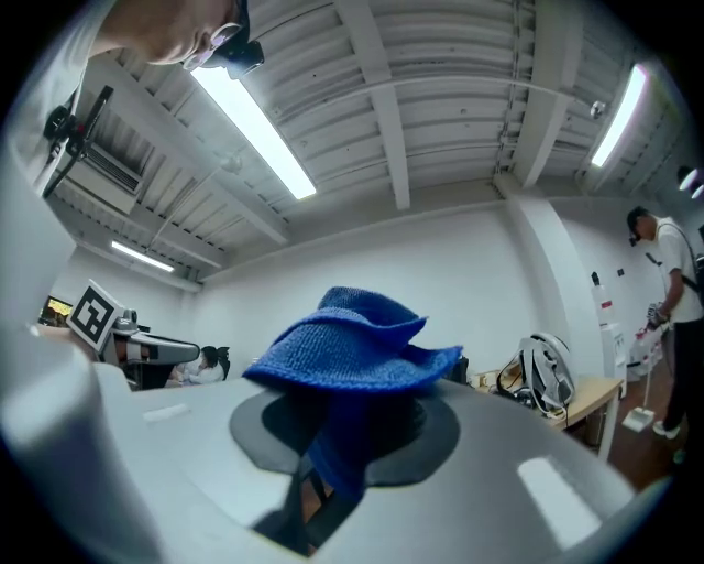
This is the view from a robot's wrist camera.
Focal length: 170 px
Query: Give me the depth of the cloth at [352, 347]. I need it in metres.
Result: 0.080 metres
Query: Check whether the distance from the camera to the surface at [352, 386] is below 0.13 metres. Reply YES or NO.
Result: YES
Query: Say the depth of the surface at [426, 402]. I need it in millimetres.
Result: 61 millimetres
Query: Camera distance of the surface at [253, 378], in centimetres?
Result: 6.9 centimetres
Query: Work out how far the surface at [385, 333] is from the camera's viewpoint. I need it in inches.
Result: 3.5 inches
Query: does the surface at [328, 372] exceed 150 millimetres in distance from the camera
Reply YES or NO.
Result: NO
